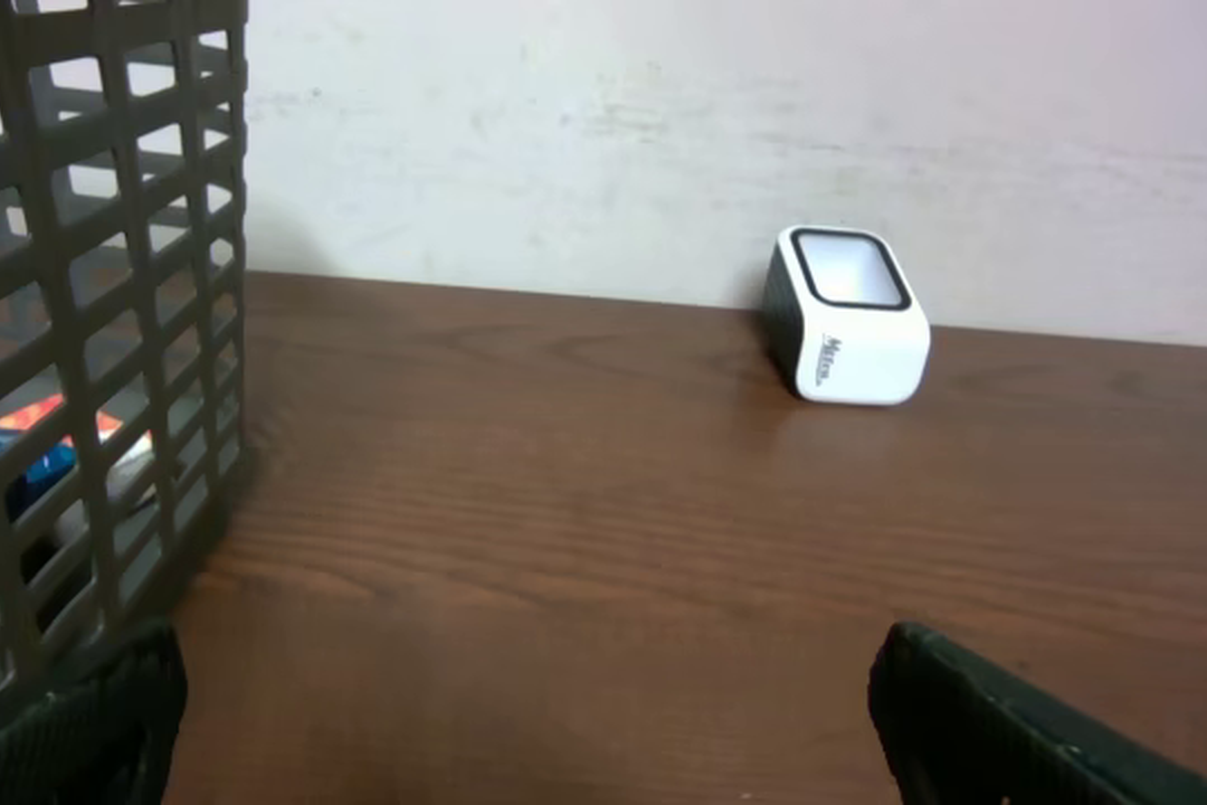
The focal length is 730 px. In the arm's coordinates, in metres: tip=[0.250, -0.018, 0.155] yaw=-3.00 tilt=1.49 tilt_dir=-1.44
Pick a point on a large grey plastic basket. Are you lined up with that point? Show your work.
Large grey plastic basket: at (23, 124)
Where the gripper would land if it went straight down: below the image
Offset right in the image ~ -0.114 m
Offset up in the image ~ 0.103 m
Image right, in the arm's axes = (cos(yaw), sin(yaw)) = (cos(-3.00), sin(-3.00)) = (-0.990, -0.141)
Image up, in the arm's axes = (-sin(yaw), cos(yaw)) = (0.141, -0.990)
Move = offset right * image right + offset up * image up = -0.114 * (-0.990, -0.141) + 0.103 * (0.141, -0.990) = (0.127, -0.086) m
Goal = tip + move = (0.250, -0.018) + (0.127, -0.086) = (0.377, -0.104) m
Length of the move = sqrt(0.127**2 + (-0.086)**2) = 0.153 m
Lined up (within 0.02 m)? 0.153 >= 0.02, so no
